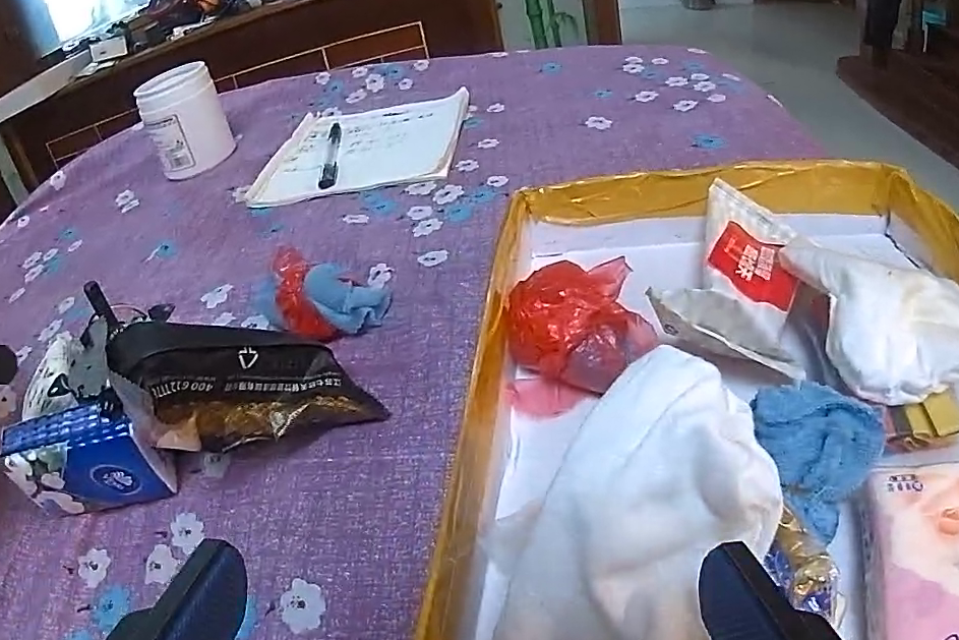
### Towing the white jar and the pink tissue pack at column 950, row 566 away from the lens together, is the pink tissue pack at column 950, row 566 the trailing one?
yes

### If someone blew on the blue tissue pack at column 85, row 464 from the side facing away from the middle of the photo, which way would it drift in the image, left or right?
right

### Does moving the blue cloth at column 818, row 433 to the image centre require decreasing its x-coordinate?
yes

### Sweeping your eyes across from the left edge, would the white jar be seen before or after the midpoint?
before

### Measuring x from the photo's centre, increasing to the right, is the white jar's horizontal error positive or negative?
negative

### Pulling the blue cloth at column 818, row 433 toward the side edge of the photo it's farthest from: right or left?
left

